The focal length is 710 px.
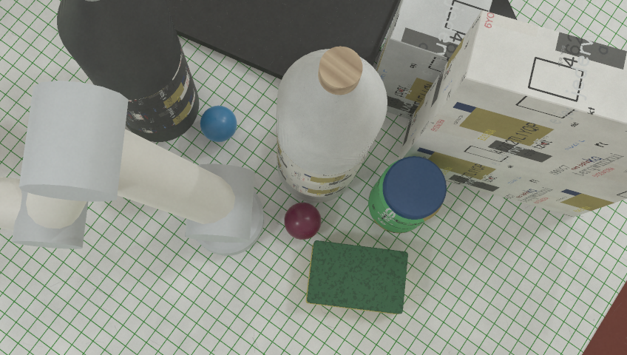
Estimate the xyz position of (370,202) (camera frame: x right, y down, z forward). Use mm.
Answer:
(61, 27, 768)

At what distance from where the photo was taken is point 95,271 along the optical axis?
760mm

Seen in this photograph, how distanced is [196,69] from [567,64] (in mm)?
435

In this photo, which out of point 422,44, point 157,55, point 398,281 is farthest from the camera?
point 398,281

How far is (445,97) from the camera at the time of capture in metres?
0.572

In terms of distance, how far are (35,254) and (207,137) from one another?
0.220 metres

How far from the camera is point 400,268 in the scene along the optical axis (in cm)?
74.1

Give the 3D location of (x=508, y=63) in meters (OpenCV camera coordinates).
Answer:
(0.139, -0.081, 0.508)

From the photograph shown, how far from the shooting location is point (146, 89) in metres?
0.622

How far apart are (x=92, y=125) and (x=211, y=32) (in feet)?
1.313

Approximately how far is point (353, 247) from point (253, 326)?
0.135 m

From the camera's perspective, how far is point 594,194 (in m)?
0.689

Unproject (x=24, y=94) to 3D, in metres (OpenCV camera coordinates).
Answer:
(-0.321, -0.092, 0.794)

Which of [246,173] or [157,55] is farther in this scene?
[246,173]

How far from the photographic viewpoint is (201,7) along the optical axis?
821 mm

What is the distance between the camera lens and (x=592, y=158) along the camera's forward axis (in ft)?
1.946

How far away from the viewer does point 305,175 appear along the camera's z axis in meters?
0.655

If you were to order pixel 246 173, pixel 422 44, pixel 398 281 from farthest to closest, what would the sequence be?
pixel 398 281
pixel 246 173
pixel 422 44

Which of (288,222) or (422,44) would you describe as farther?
(288,222)

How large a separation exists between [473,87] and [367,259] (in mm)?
277

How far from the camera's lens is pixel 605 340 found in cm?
161.0

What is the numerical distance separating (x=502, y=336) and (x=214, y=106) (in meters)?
0.397

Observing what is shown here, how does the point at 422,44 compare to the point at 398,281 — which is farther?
the point at 398,281
